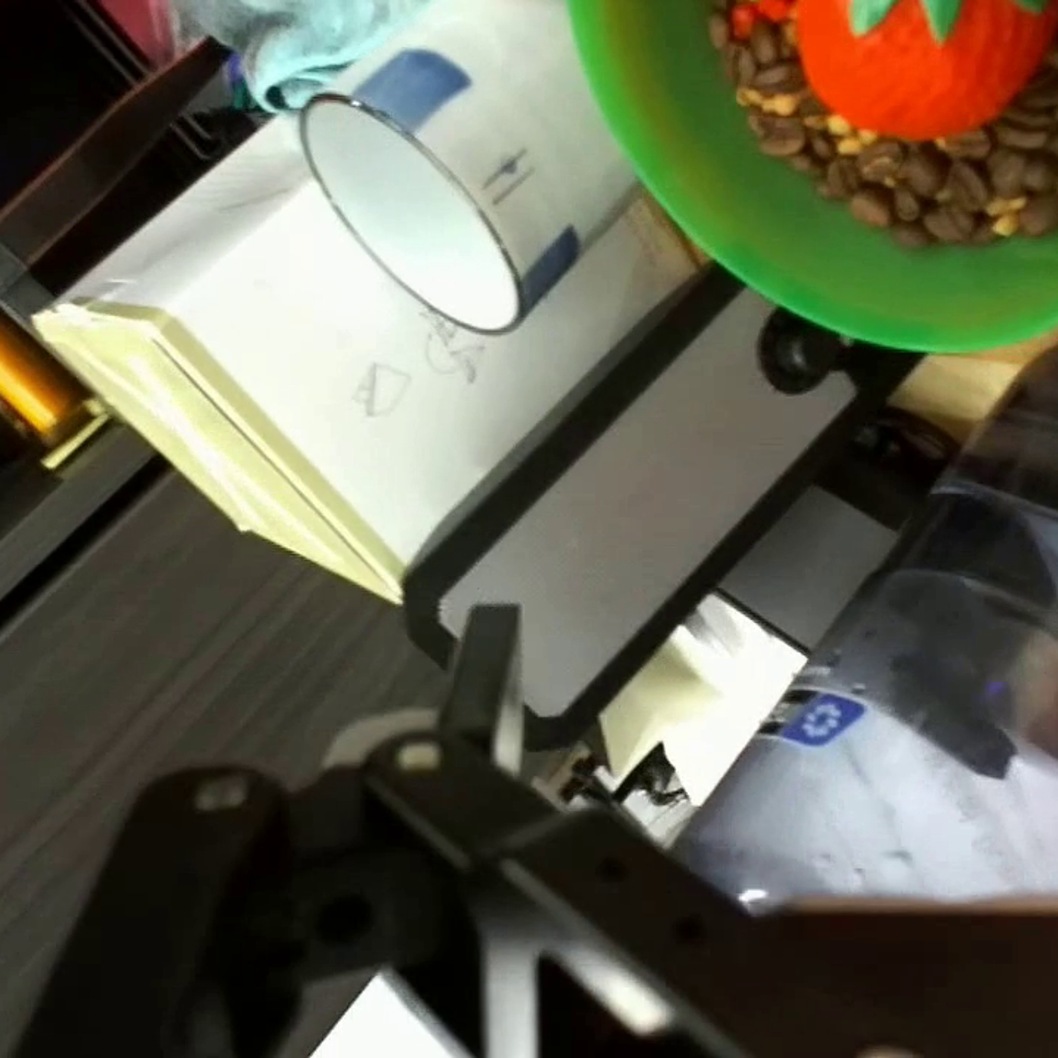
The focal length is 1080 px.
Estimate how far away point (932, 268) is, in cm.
23.4
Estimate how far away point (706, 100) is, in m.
0.24
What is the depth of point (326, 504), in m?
0.31
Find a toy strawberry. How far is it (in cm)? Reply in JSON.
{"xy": [922, 63], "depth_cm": 17.2}
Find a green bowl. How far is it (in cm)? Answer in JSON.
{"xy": [948, 299], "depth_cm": 22.7}
